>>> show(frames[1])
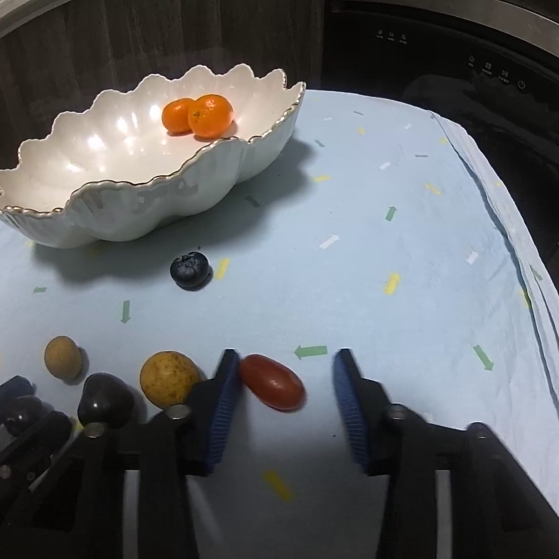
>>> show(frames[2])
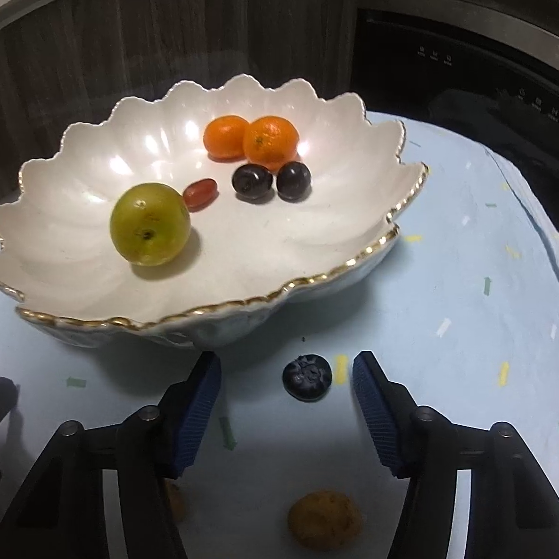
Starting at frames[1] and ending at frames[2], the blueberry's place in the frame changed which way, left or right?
Right.
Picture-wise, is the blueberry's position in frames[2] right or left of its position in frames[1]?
Right.
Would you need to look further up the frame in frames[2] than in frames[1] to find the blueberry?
No.
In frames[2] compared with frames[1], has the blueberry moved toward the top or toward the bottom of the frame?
Toward the bottom.
